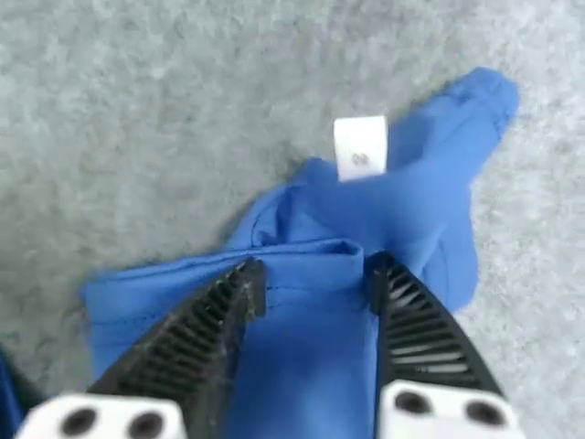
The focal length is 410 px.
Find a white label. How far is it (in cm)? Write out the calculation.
Position in the image: (358, 146)
Edges: (359, 117), (363, 177)
Size in the image = sqrt((363 - 359)**2 + (177 - 117)**2) = 60 px
True size ~ 1.9 cm
Depth = focal length * true size / size in the image = 410 * 1.9 / 60 = 13.0 cm
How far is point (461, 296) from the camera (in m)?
0.15
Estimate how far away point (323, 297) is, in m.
0.14
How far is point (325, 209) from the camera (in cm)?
13.4
